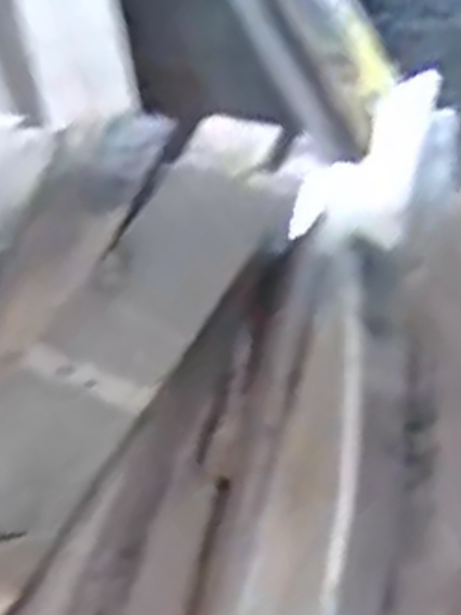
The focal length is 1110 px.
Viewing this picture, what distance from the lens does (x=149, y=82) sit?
6.737ft

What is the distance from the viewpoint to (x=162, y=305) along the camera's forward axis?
1240 millimetres

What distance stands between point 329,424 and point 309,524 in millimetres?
118

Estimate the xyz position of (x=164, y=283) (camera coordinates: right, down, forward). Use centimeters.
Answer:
(-7.2, -2.5, 123.3)

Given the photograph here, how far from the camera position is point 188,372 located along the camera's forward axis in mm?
1171

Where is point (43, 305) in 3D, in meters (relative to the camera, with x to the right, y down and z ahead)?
(-0.198, -0.001, 1.197)

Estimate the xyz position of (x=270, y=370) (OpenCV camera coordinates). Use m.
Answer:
(0.044, 0.070, 1.222)

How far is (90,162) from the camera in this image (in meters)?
1.329

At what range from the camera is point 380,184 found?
1.468m

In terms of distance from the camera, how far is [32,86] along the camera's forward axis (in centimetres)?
206.1

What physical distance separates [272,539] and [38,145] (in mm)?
661

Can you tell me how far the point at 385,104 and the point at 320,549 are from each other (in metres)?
0.742

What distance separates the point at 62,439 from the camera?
1025 mm

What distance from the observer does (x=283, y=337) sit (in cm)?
124.5

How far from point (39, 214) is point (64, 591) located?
0.501m

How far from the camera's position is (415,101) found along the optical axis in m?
1.467

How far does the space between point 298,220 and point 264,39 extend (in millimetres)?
664
